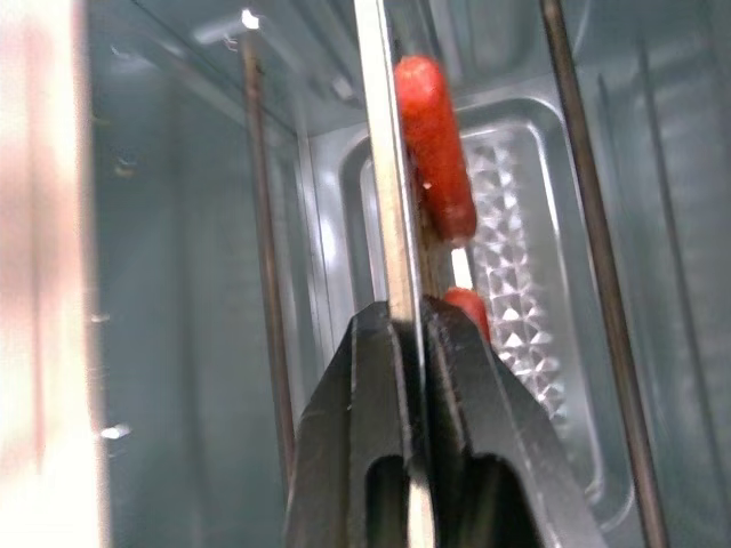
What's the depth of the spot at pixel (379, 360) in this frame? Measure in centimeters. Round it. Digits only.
7
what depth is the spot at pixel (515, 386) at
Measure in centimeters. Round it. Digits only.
7
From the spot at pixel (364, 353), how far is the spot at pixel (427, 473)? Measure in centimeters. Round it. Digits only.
2
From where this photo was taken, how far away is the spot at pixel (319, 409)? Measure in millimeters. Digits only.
66
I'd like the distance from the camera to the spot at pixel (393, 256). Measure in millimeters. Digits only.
80
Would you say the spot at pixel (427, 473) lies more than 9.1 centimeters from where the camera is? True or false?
false
